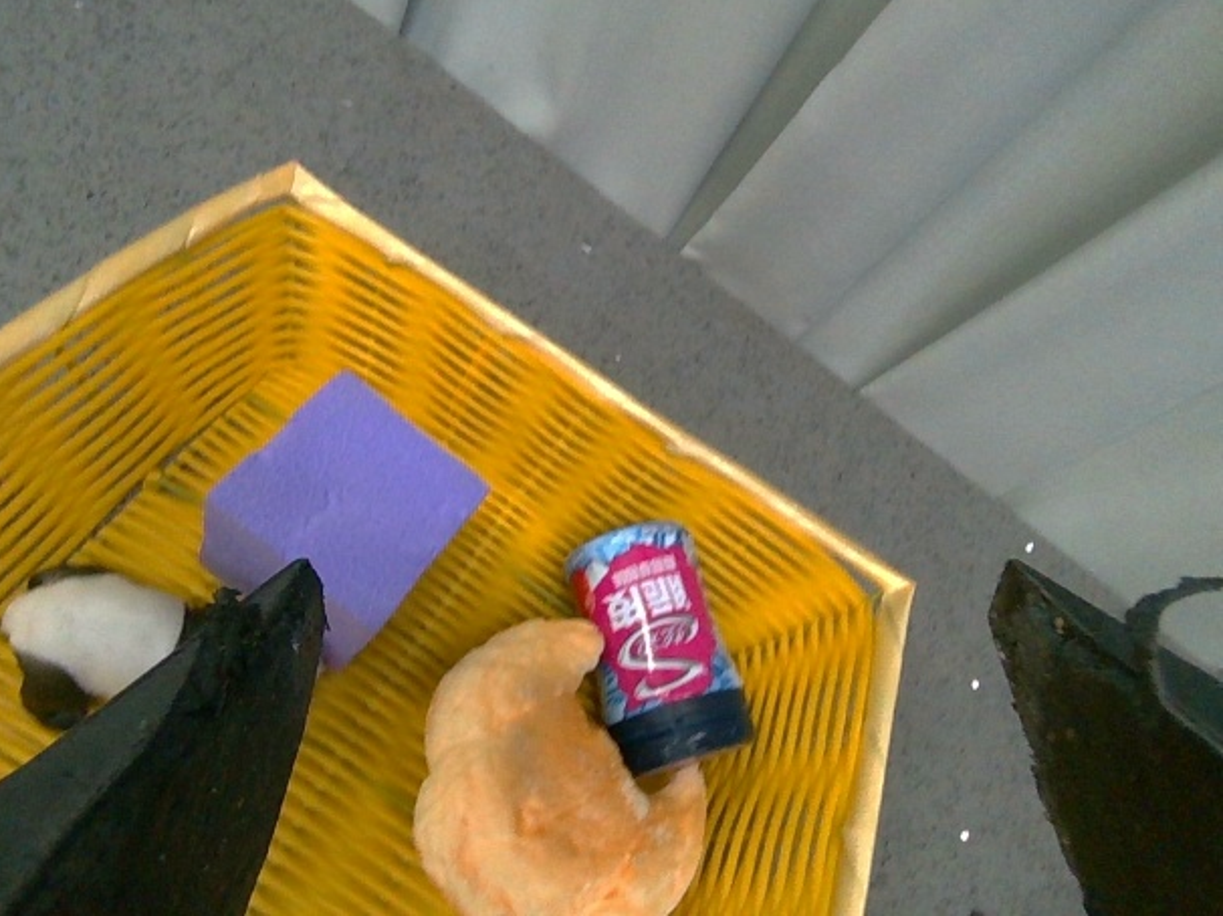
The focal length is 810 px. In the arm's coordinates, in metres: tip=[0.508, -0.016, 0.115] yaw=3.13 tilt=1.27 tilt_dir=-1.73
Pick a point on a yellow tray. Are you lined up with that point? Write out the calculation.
Yellow tray: at (818, 553)
Spot straight below the gripper: (330, 893)
Offset right in the picture: about 0.142 m
Offset up in the picture: about 0.113 m
Picture right, in the arm's axes = (cos(yaw), sin(yaw)) = (cos(3.13), sin(3.13)) = (-1.000, 0.012)
Picture up, in the arm's axes = (-sin(yaw), cos(yaw)) = (-0.012, -1.000)
Move = offset right * picture right + offset up * picture up = 0.142 * (-1.000, 0.012) + 0.113 * (-0.012, -1.000) = (-0.143, -0.111) m
Target = tip + move = (0.508, -0.016) + (-0.143, -0.111) = (0.365, -0.127) m
Distance to move = sqrt((-0.143)^2 + (-0.111)^2) = 0.181 m
Lined up (within 0.02 m)? 0.181 >= 0.02, so no
